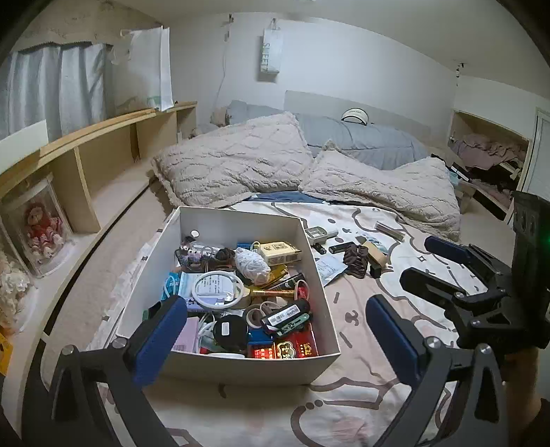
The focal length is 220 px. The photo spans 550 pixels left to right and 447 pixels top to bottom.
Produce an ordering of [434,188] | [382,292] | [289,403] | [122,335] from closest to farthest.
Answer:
[122,335] < [289,403] < [382,292] < [434,188]

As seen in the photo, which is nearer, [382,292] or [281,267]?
[281,267]

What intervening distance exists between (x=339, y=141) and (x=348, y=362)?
0.99 m

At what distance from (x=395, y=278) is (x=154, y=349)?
1.727 ft

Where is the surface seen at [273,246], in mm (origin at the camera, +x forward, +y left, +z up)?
(411, 2, -43)

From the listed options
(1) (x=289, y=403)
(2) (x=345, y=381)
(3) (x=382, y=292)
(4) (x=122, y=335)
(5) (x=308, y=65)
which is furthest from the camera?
(5) (x=308, y=65)

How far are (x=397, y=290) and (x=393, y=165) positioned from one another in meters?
0.84

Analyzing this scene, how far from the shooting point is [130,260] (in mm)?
417

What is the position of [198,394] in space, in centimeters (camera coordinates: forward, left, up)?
(21.5, 10.7, -23.4)

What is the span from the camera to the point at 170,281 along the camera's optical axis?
35.1cm

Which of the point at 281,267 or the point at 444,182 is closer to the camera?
the point at 281,267

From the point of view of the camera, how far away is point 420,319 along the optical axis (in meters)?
0.35

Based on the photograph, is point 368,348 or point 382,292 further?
point 382,292

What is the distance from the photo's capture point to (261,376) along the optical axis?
0.22 metres

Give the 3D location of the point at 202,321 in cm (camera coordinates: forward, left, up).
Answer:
(26.8, 10.3, -13.7)

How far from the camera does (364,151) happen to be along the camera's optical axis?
101.5 cm

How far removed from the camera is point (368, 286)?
0.44m

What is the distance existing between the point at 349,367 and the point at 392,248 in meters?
0.40

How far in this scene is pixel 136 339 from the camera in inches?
2.58

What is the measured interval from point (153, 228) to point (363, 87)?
4.666ft

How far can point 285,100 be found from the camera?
1.19 metres

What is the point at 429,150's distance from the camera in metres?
1.06

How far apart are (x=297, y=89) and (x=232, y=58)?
18.05 inches
